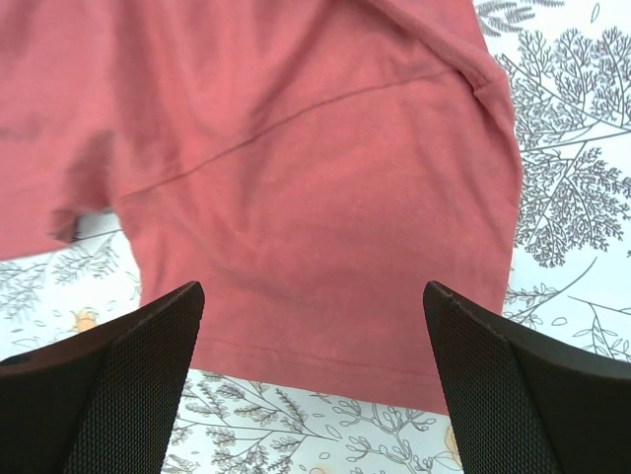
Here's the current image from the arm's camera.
Question: How much distance separates the camera from the spot at pixel <368, 312>? No need to be exact.
Answer: Along the camera's viewing axis, the spot at pixel <368, 312> is 206 mm out.

Question: The spot at pixel <199, 54>: more than 400 mm from the lens or not? Return a boolean.
Answer: false

Question: Along the viewing direction, how far away is the spot at pixel <443, 132>? No need to be exact.
Answer: The distance from the camera to the spot at pixel <443, 132> is 184 mm.

Question: How far does the camera sit from the spot at pixel <396, 97>? No need to be exact.
Answer: The distance between the lens and the spot at pixel <396, 97> is 185 mm.

Question: Is the separation between the spot at pixel <574, 140> and the camera under 100 mm? Return a boolean.
Answer: false

Question: Who's farther from the camera here, the spot at pixel <7, 212> or the spot at pixel <175, 291>?
Answer: Ranking the spot at pixel <7, 212> and the spot at pixel <175, 291> by depth, the farther comes out as the spot at pixel <7, 212>.

